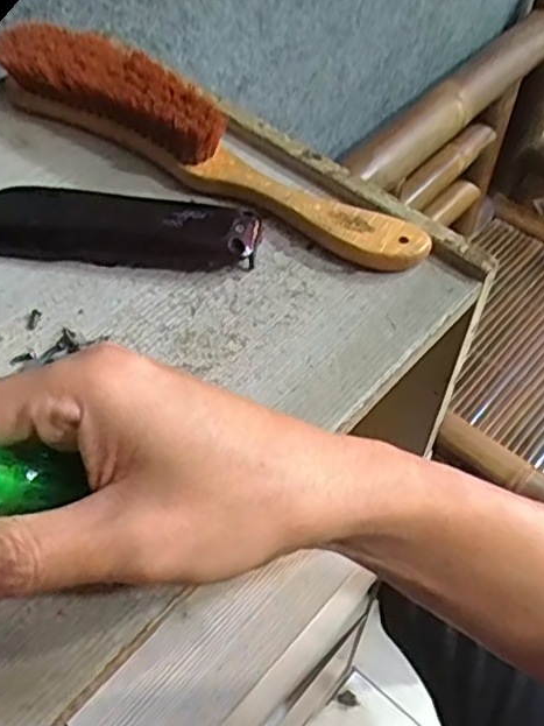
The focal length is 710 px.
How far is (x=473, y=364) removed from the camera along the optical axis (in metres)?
1.054

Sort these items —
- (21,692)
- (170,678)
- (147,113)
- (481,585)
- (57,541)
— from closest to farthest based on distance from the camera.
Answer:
(57,541) → (21,692) → (481,585) → (147,113) → (170,678)

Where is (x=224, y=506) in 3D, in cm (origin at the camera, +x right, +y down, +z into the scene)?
(-1.4, 4.3, 21.5)

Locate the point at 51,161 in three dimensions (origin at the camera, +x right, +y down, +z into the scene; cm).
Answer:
(-12.1, -11.1, 39.3)

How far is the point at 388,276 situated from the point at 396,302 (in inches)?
0.61

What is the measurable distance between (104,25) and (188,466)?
40.8 cm

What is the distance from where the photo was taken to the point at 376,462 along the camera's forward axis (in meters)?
0.246

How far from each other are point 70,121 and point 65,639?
11.09 inches

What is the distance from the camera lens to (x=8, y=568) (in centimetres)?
20.4

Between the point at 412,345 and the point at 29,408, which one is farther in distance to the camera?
the point at 412,345

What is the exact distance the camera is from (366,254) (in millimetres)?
340

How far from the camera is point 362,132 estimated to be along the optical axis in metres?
0.857

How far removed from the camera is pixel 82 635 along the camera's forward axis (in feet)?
0.835

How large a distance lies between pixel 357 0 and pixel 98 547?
66.1 centimetres

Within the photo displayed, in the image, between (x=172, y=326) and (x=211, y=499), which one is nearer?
(x=211, y=499)

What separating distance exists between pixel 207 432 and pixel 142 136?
0.222m

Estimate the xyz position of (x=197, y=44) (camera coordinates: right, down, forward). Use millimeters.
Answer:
(-61, -261, 587)

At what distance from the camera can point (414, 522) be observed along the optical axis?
24.9 cm

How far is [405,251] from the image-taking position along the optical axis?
0.335 m

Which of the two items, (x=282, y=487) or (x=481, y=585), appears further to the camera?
(x=481, y=585)

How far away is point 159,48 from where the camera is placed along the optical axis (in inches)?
21.95

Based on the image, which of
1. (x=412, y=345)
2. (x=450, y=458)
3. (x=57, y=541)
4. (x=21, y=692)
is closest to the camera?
(x=57, y=541)

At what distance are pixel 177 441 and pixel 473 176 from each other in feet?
3.149
